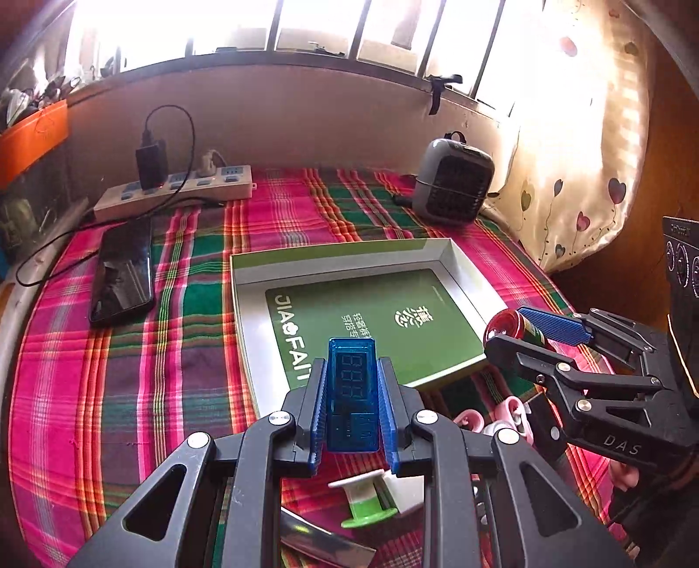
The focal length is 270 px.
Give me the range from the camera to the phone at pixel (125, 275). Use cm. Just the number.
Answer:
20
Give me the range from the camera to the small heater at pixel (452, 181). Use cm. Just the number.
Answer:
34
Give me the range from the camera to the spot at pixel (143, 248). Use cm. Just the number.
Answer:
23
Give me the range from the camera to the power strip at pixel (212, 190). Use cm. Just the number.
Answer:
31
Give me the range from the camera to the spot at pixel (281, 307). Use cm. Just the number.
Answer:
23
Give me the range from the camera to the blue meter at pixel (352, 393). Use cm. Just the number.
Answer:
11
